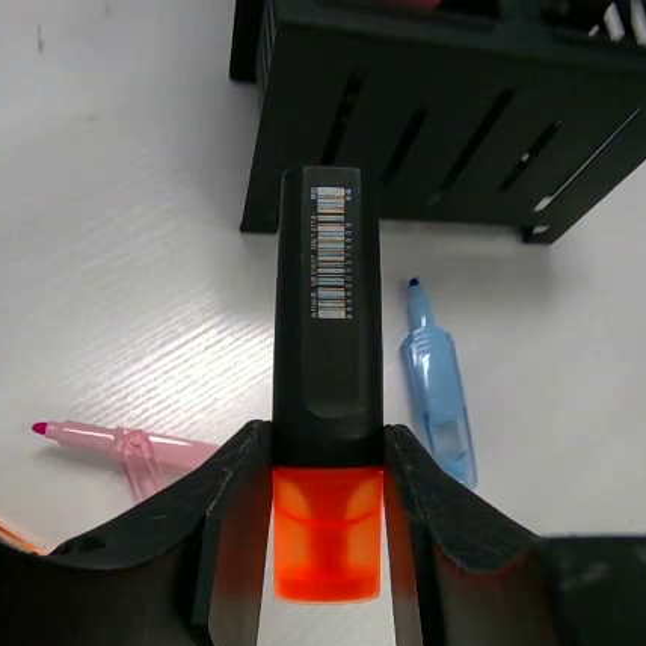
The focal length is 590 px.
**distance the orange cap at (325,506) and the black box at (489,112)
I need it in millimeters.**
Approximately 183 mm.

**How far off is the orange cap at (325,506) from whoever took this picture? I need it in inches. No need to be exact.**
Somewhere near 5 in.

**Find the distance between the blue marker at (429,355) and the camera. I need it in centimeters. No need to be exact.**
Estimated at 30 cm.

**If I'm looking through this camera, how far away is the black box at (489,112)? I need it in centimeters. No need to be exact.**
Maybe 24 cm.

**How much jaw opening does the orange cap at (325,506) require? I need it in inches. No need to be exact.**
Roughly 1 in.

